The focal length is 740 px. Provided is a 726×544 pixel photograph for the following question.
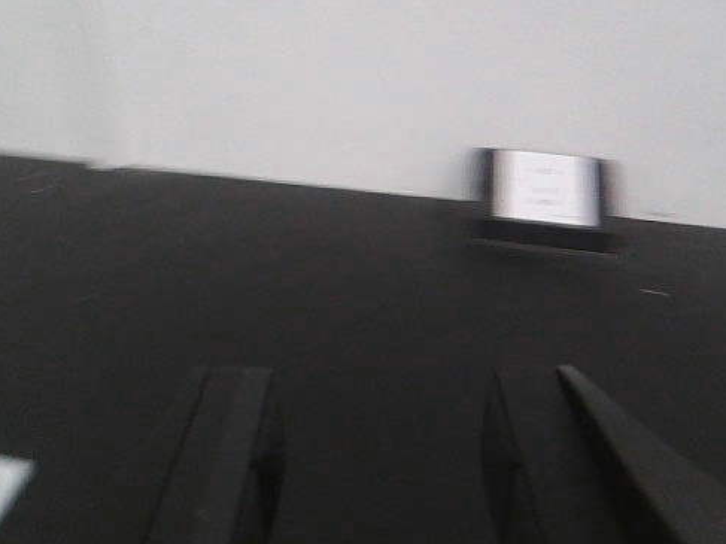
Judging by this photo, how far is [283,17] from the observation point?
2.480 ft

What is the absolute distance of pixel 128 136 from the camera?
85.7 centimetres

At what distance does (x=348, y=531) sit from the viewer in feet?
1.46

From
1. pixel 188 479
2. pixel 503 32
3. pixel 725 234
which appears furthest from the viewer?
pixel 725 234

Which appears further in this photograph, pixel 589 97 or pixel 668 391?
pixel 589 97

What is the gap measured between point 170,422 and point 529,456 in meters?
0.05

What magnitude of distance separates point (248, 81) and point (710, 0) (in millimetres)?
471

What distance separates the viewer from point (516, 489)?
93 millimetres

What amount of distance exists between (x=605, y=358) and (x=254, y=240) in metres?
0.35

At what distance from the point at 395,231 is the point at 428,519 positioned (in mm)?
361

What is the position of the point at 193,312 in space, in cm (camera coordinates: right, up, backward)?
(-14.3, -3.3, -62.7)

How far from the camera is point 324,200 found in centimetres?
81.6

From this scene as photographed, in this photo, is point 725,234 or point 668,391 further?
point 725,234

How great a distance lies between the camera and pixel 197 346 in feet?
1.93

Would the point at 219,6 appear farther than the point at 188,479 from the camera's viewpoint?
Yes

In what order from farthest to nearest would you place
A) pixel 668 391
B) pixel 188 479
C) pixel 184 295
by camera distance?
1. pixel 184 295
2. pixel 668 391
3. pixel 188 479

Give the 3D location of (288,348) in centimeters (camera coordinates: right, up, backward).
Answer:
(-5.9, -6.0, -59.1)

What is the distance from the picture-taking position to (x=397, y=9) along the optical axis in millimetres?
734

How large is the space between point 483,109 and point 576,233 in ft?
0.54

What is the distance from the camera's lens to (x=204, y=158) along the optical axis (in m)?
0.86

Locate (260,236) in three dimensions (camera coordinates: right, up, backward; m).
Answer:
(-0.103, 0.036, -0.743)

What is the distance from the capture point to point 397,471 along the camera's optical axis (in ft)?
1.59

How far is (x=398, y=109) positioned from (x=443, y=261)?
0.612 feet
